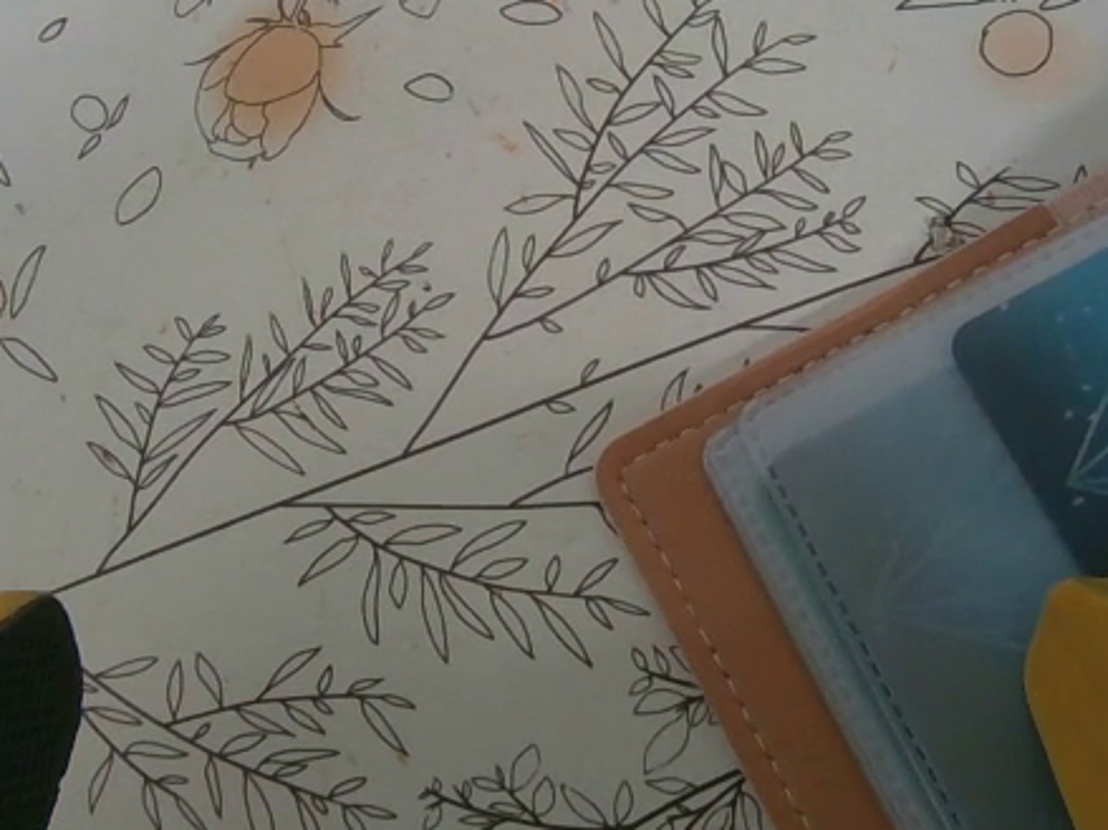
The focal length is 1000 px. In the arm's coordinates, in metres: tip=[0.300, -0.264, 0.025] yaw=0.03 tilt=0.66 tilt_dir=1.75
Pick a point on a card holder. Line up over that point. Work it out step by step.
Card holder: at (707, 546)
Going straight down, the gripper lands at: (571, 612)
Error right in the image ≈ 0.015 m
Error up in the image ≈ 0.008 m
Image right, in the arm's axes = (cos(yaw), sin(yaw)) = (cos(0.03), sin(0.03)) = (1.000, 0.030)
Image up, in the arm's axes = (-sin(yaw), cos(yaw)) = (-0.030, 1.000)
Move = error right × image right + error up × image up = 0.015 × (1.000, 0.030) + 0.008 × (-0.030, 1.000) = (0.015, 0.008) m
Target = tip + move = (0.300, -0.264) + (0.015, 0.008) = (0.315, -0.256) m
Length of the move = √(0.015² + 0.008²) = 0.017 m
Already lined up (within 0.02 m)? 0.017 < 0.02, so yes
